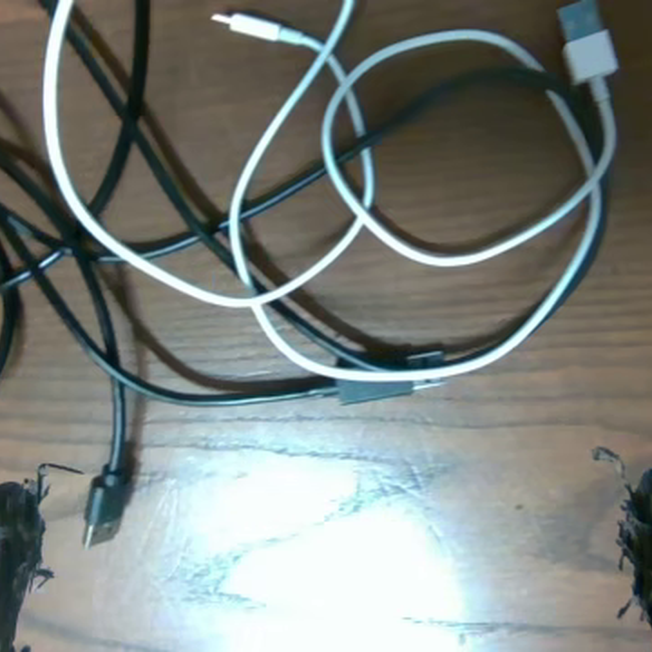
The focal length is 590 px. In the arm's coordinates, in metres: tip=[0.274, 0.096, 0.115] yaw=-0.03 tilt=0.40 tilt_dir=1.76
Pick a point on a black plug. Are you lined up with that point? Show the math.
Black plug: pixel (113, 482)
Going straight down, the gripper lands at: (352, 405)
Error right in the image: about -0.092 m
Error up in the image: about -0.032 m
Image right, in the arm's axes = (cos(yaw), sin(yaw)) = (cos(-0.03), sin(-0.03)) = (1.000, -0.030)
Image up, in the arm's axes = (-sin(yaw), cos(yaw)) = (0.030, 1.000)
Move = error right * image right + error up * image up = -0.092 * (1.000, -0.030) + (-0.032) * (0.030, 1.000) = (-0.093, -0.029) m
Goal = tip + move = (0.274, 0.096) + (-0.093, -0.029) = (0.181, 0.067) m
Distance to move = sqrt((-0.093)^2 + (-0.029)^2) = 0.097 m
Lined up (within 0.02 m)? 0.097 >= 0.02, so no
